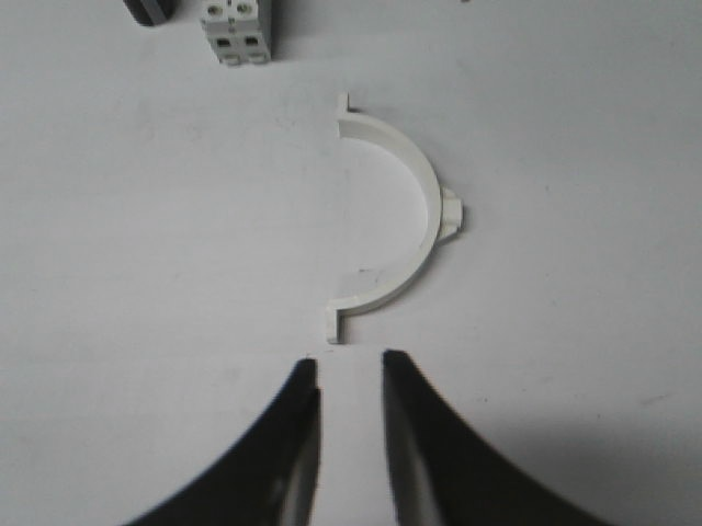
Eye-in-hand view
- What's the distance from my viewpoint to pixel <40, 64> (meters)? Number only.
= 0.368
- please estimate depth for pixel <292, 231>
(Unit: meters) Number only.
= 0.319
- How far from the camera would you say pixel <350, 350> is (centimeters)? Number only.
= 29.4
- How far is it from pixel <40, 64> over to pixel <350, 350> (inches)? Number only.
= 11.3
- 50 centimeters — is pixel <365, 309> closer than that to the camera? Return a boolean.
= True
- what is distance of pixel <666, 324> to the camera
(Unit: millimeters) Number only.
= 288
